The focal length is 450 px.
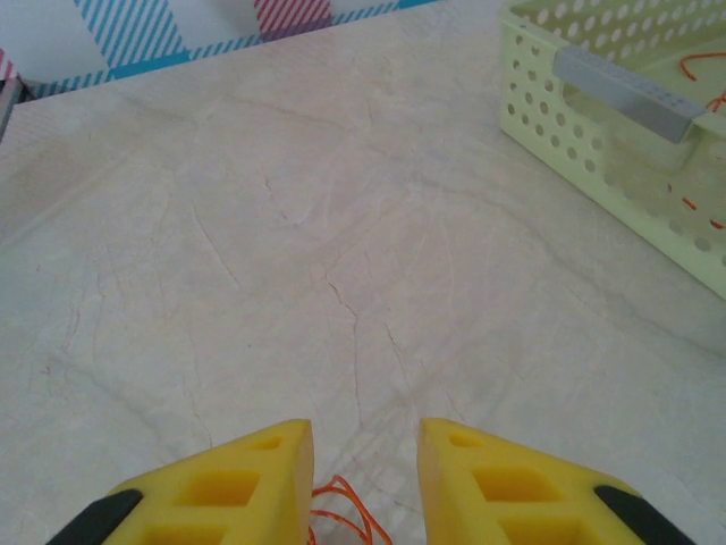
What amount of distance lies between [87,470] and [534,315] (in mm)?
223

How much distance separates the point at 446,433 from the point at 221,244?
229mm

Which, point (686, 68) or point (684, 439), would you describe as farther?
point (686, 68)

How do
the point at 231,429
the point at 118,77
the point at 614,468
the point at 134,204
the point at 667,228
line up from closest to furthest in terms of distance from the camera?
the point at 614,468
the point at 231,429
the point at 667,228
the point at 134,204
the point at 118,77

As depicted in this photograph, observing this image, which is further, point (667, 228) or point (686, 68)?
point (686, 68)

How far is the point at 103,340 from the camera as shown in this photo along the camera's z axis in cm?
24.2

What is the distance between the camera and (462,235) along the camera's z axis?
265 mm

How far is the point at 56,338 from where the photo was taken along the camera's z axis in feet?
0.805

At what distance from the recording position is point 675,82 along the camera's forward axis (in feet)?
1.110

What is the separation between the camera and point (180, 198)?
31.4 centimetres

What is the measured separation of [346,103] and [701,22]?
291mm

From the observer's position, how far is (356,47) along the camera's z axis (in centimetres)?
43.8

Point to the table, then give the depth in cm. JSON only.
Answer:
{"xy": [284, 227], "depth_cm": 28.5}

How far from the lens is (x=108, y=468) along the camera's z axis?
0.646ft

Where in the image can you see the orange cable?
(356, 500)

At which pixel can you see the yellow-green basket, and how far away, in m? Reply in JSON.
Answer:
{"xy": [590, 125], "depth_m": 0.245}

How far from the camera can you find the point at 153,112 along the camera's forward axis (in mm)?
396

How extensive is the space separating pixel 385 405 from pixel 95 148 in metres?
0.327

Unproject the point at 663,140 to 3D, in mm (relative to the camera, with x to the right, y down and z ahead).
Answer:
(143, -62, 206)

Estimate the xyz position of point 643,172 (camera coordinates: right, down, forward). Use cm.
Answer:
(14.7, -5.2, 22.7)
